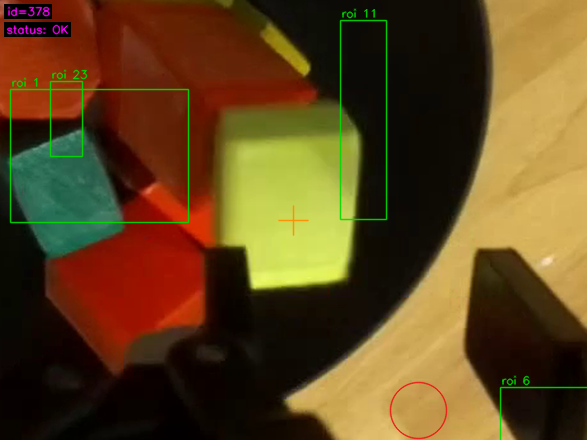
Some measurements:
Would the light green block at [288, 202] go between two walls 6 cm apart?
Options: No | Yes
Yes
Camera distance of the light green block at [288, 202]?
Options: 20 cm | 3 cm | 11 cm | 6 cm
20 cm
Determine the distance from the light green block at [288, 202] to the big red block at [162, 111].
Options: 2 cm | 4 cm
4 cm
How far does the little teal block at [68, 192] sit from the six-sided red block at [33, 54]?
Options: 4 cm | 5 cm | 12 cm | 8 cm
4 cm
